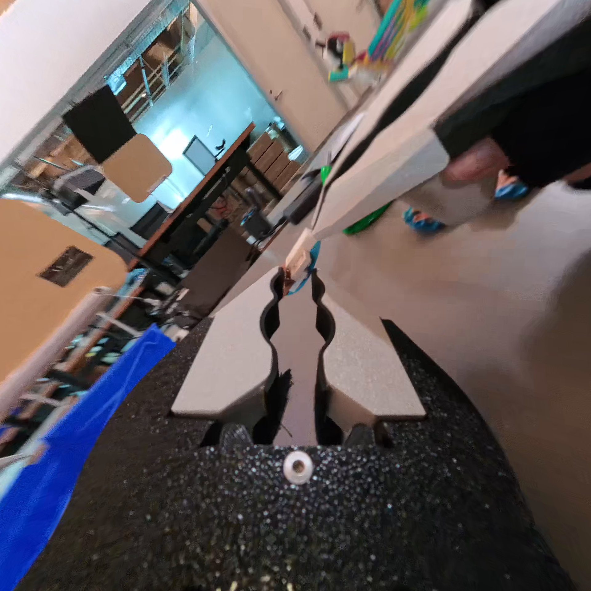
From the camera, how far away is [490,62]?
0.067 m

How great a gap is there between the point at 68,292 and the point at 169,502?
19.69 inches

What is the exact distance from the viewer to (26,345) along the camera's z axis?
35.9 cm

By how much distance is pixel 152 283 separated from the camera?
68.59 inches

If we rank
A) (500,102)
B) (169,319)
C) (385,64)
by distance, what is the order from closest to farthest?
1. (500,102)
2. (385,64)
3. (169,319)

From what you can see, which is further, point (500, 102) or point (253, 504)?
point (500, 102)

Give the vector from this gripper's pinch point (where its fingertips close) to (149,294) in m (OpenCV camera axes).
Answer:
(-1.087, 0.007, 1.693)

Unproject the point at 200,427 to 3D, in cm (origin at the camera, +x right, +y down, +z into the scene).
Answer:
(-2.3, 3.2, 6.0)

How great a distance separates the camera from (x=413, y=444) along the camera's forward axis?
5.7cm

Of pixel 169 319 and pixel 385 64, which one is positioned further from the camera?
pixel 169 319

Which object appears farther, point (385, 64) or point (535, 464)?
point (385, 64)

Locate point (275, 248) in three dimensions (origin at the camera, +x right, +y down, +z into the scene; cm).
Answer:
(-3.8, -8.7, 46.1)

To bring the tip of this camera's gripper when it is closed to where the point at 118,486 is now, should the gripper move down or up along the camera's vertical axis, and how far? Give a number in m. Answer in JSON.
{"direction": "down", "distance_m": 0.054}

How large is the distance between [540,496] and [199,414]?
130mm

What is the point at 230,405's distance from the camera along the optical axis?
0.065 m

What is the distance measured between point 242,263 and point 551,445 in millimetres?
526

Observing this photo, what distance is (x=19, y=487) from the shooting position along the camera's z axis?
0.826 ft

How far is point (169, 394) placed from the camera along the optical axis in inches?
2.65

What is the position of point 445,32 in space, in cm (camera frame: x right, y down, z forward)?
(5.6, -9.8, 9.2)

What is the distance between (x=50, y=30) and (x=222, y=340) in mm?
4380

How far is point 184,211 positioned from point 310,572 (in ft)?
5.766

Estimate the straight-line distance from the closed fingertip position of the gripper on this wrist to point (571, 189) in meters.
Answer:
0.179

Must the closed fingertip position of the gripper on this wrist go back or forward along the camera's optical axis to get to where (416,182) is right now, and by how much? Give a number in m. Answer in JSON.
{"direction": "back", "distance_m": 0.063}

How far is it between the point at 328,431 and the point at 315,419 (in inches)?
0.58

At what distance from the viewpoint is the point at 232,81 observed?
3.348m

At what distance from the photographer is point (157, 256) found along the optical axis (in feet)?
5.117

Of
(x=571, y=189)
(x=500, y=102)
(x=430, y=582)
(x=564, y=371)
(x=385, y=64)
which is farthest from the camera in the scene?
(x=385, y=64)
